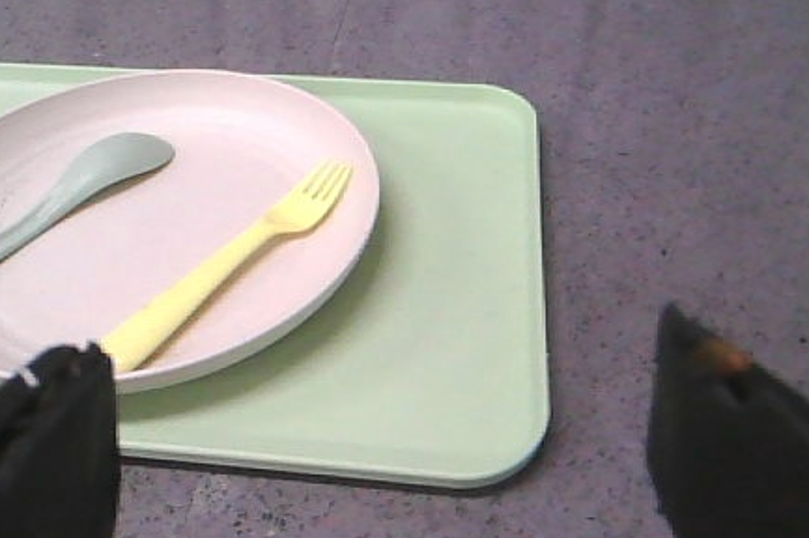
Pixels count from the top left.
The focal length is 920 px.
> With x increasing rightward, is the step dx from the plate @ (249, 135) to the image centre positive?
yes
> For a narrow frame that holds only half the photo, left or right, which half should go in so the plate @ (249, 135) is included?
left
